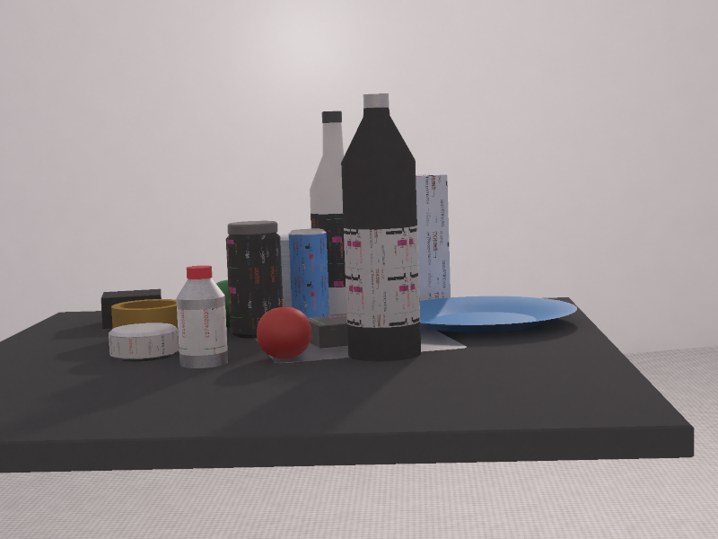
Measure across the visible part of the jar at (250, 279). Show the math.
Real span ≈ 7.0 cm
Opposite edges: (228, 280), (281, 278)
Span in the image = √((281 - 228)² + (280 - 278)²) = 53 px
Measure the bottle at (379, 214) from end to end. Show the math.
Real span ≈ 31.1 cm
Opposite edges: (375, 93), (385, 360)
Span in the image = √((385 - 375)² + (360 - 93)²) = 267 px
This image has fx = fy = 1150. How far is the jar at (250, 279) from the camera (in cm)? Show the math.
Distance from the camera = focal length · real span / span in the image = 1150 · 7.0 / 53 = 151.9 cm
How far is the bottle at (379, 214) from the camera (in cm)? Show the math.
Distance from the camera = focal length · real span / span in the image = 1150 · 31.1 / 267 = 134.0 cm
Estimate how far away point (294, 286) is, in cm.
161.6
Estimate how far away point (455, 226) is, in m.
5.37
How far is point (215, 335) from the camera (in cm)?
135.4
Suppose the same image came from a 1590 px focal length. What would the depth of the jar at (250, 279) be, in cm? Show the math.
Distance from the camera = focal length · real span / span in the image = 1590 · 7.0 / 53 = 210.0 cm
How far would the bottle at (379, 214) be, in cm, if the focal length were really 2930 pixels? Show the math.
Distance from the camera = focal length · real span / span in the image = 2930 · 31.1 / 267 = 341.3 cm
